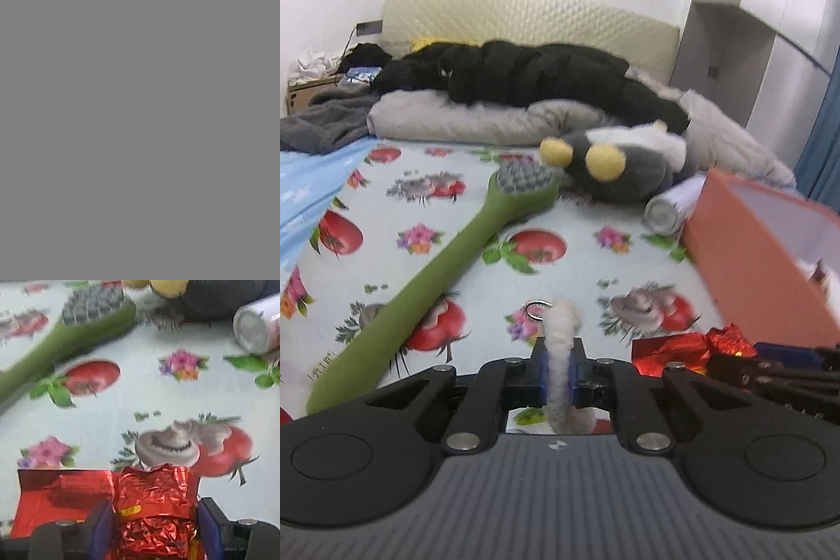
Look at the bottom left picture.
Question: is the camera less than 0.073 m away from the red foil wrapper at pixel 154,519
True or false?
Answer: false

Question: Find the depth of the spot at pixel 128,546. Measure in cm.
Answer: 13.4

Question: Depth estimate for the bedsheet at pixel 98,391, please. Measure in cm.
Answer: 38.8

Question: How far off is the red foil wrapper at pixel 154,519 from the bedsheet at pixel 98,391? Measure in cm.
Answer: 26.4

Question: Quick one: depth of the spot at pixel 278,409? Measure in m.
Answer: 0.341

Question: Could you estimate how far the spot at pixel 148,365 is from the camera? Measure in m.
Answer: 0.413

